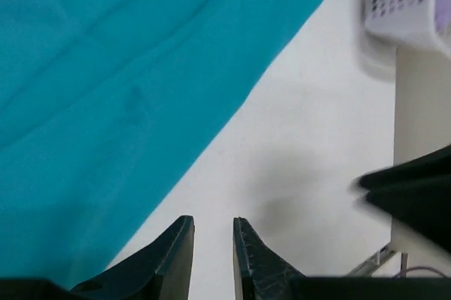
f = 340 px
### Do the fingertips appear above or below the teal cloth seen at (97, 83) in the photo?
Below.

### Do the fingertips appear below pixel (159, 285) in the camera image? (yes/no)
No.

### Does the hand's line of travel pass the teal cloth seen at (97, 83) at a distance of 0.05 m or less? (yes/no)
No.

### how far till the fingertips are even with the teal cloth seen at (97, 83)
104 mm.

